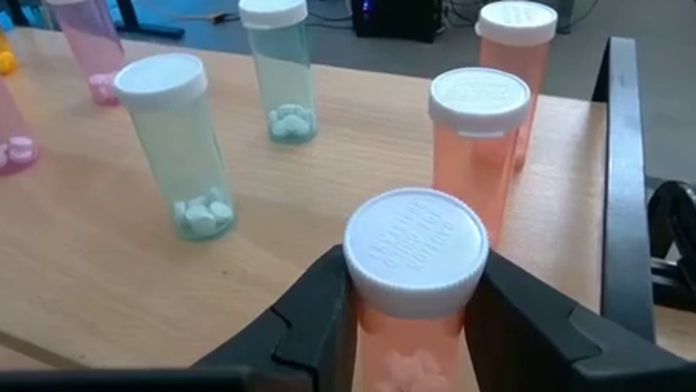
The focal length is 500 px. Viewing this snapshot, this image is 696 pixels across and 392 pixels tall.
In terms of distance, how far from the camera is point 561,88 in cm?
218.4

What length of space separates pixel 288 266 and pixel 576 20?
121.07 inches

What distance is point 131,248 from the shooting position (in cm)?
18.4

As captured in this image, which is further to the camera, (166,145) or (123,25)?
(123,25)

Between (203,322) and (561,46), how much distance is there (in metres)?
2.738

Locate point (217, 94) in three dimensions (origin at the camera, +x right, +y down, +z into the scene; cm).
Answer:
(-7.0, -5.5, 27.0)

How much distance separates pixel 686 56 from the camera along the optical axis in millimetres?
2352

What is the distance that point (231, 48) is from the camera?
272.6cm

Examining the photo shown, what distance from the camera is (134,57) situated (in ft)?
1.022

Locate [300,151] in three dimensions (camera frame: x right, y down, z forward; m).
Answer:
(-0.021, -0.020, 0.223)

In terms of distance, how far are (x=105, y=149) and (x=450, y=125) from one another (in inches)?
6.92

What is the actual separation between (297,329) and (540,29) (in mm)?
139

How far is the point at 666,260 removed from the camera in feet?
1.152

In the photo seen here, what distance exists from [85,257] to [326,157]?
10.0 cm

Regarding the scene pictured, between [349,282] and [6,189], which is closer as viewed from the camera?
[349,282]

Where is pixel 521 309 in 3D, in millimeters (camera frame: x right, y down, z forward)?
(26, 17, 73)

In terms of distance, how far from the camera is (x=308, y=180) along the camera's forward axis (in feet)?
0.681

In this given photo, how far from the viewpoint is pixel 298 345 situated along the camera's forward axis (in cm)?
6.5

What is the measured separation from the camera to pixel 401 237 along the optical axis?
0.087 m

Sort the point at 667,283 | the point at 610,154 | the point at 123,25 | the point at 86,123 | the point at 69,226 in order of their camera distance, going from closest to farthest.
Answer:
the point at 610,154 → the point at 69,226 → the point at 86,123 → the point at 667,283 → the point at 123,25

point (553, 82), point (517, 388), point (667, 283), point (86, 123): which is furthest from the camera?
point (553, 82)

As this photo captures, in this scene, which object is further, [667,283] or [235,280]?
[667,283]

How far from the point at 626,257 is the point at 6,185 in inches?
9.35
